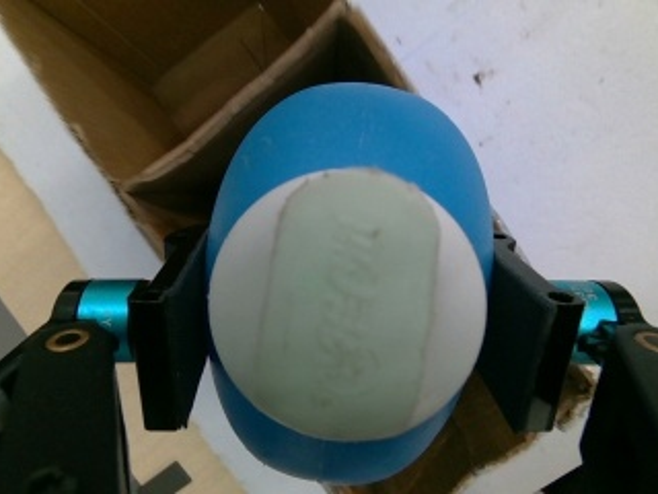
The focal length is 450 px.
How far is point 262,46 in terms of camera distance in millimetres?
300

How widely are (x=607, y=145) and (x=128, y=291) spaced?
320 mm

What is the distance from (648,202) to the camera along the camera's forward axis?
30.6cm

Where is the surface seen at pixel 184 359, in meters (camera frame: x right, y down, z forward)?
(-0.027, 0.021, 0.082)

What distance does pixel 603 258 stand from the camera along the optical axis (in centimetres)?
30.9

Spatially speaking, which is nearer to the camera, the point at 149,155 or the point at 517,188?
the point at 149,155

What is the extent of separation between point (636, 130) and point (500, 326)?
0.282 metres

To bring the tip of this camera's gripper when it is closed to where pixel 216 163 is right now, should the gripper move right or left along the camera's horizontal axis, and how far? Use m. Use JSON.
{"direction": "left", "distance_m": 0.044}

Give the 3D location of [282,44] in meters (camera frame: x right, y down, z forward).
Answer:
(-0.032, -0.137, 0.300)

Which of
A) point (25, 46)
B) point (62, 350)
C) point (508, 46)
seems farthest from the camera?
point (508, 46)

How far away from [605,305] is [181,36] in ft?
0.922

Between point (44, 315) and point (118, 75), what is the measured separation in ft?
0.671

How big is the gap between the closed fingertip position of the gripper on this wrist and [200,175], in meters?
0.082

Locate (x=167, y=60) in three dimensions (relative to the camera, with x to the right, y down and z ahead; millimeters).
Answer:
(-109, -125, 291)

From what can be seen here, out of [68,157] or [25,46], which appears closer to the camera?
[25,46]

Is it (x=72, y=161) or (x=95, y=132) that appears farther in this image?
(x=72, y=161)

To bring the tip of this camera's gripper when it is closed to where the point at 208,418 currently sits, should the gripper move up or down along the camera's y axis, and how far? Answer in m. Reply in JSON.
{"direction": "down", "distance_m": 0.123}

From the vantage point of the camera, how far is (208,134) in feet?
0.464

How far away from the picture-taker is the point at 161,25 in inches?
10.11

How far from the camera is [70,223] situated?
32.0 centimetres

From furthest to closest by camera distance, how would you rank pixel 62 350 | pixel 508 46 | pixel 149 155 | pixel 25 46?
pixel 508 46 → pixel 149 155 → pixel 25 46 → pixel 62 350

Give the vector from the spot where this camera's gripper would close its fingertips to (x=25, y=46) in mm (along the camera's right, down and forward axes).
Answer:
(-105, -76, 31)

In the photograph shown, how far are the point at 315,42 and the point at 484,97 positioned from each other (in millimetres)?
203

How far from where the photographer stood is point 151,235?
141 mm

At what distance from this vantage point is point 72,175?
31.7 centimetres

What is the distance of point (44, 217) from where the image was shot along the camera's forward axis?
326mm

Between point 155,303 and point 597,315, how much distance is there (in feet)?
0.260
